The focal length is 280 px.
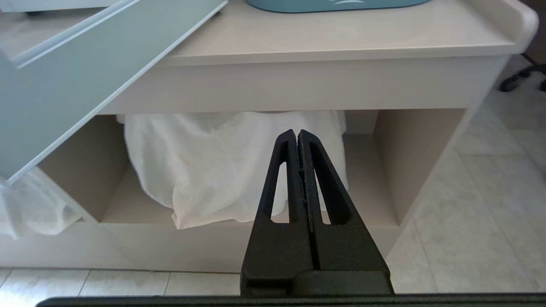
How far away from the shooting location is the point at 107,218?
30.41 inches

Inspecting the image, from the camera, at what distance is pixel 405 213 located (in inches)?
26.13

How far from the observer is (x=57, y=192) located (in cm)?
64.7

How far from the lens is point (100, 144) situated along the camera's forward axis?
766 millimetres

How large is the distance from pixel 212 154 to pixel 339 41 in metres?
0.40

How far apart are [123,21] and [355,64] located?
273 mm

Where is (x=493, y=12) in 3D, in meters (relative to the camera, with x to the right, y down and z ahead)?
(0.291, -0.187, 0.363)

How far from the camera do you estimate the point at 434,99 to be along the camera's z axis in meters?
0.41

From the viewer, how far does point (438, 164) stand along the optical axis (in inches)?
20.49

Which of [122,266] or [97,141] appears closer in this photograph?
[97,141]

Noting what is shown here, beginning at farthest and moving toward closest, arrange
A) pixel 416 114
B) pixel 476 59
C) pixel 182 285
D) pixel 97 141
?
pixel 182 285 → pixel 97 141 → pixel 416 114 → pixel 476 59

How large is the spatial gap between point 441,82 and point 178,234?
2.417ft

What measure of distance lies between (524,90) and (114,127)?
207.8 centimetres

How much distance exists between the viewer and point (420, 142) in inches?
22.97

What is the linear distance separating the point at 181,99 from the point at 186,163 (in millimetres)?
282

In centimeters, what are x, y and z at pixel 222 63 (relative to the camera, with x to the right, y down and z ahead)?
(-6.9, -11.8, 36.4)

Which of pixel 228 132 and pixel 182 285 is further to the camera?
pixel 182 285

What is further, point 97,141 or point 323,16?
point 97,141

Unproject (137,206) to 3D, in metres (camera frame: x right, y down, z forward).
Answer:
(-0.397, 0.153, 0.791)

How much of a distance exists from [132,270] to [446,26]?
122.3cm

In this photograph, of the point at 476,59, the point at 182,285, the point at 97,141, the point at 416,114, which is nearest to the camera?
the point at 476,59

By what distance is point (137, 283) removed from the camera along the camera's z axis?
1034 millimetres

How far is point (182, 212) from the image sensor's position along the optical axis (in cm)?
72.2
